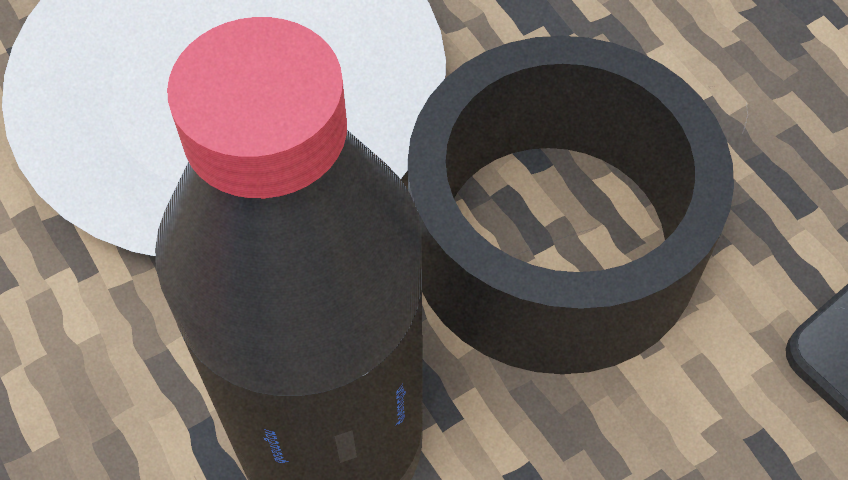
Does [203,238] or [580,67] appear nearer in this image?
[203,238]

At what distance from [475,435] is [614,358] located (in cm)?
5.0

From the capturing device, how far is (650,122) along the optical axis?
0.36 meters

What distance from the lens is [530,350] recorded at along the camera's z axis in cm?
34.2

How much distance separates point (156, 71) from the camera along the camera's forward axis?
1.347 feet

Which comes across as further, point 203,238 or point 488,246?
point 488,246

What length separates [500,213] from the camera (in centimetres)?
38.5

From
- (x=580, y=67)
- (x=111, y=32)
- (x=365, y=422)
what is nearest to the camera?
(x=365, y=422)

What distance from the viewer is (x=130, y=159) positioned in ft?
1.28

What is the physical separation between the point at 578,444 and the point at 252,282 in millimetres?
165

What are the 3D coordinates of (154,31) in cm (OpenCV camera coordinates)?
(-10.2, -7.9, 42.0)

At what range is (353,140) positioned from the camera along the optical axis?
21.7 cm

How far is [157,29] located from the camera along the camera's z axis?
1.379 ft

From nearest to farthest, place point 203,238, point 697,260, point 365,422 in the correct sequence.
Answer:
point 203,238
point 365,422
point 697,260

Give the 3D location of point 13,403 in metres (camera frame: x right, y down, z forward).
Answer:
(-0.130, 0.052, 0.350)

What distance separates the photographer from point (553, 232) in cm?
38.1

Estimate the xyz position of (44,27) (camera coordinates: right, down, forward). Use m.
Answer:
(-0.140, -0.078, 0.408)

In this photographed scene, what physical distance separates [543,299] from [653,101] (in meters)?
0.08

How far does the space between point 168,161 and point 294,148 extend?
0.22 m

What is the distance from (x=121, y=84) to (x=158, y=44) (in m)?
0.02

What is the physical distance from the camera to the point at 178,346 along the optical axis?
36.0 centimetres

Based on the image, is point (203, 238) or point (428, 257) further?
point (428, 257)

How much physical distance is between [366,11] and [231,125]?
241mm
